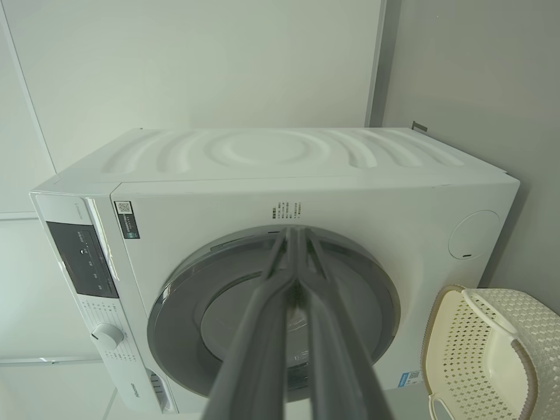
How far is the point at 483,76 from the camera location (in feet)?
1.626

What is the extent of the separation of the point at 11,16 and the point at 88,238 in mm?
800

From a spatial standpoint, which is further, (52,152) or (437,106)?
(52,152)

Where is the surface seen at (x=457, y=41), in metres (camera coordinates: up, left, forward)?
(0.337, -0.352, 0.554)

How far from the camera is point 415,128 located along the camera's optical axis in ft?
2.246

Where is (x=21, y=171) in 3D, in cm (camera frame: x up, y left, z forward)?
(12.0, 81.3, 89.0)

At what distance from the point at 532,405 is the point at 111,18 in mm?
1120

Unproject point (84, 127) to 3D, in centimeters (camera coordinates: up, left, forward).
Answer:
(24.3, 57.7, 84.3)

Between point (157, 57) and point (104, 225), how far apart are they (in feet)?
2.089

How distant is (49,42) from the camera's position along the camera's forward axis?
29.30 inches

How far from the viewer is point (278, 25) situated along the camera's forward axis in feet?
2.642

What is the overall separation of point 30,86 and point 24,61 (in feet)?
0.213

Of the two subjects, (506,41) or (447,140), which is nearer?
(506,41)

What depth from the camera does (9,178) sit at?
89.6cm

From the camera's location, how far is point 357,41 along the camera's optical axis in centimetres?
85.5

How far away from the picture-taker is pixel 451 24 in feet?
1.866

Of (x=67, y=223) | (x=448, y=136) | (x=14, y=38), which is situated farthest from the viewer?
(x=14, y=38)

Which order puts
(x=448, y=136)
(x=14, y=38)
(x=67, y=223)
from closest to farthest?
1. (x=67, y=223)
2. (x=448, y=136)
3. (x=14, y=38)

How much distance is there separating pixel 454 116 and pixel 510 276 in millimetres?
316

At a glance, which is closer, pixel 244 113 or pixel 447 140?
pixel 447 140

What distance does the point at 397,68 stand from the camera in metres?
0.753

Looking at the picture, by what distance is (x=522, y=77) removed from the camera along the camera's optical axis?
0.425 metres

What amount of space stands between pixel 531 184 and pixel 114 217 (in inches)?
22.85
